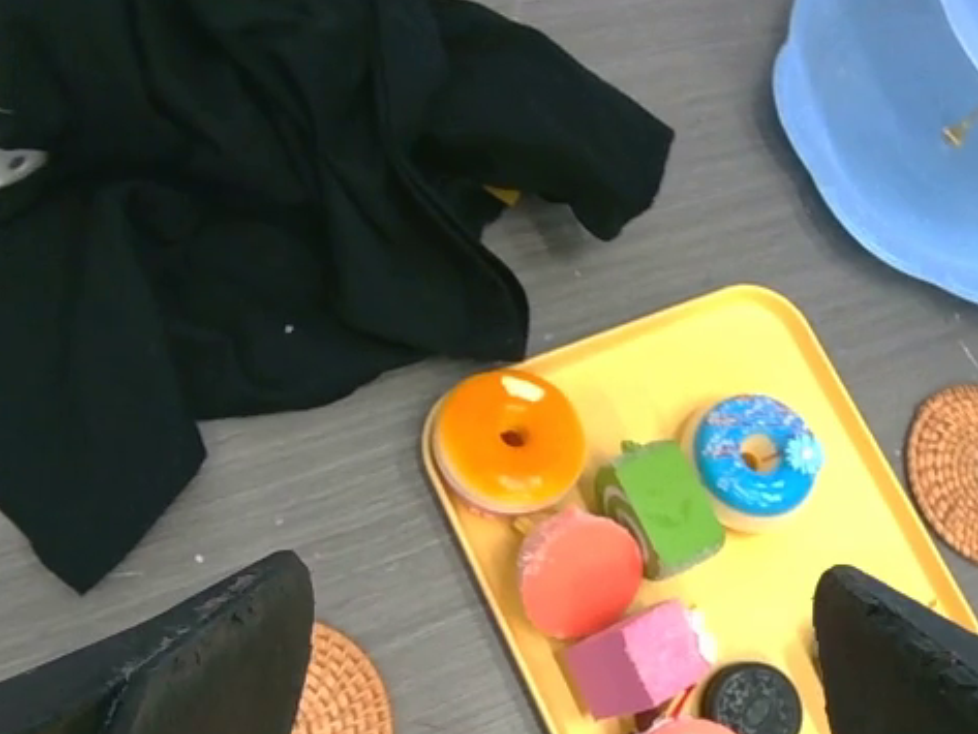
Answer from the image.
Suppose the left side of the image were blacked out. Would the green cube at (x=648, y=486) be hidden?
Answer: no
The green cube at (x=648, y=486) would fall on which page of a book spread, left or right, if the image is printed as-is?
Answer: right
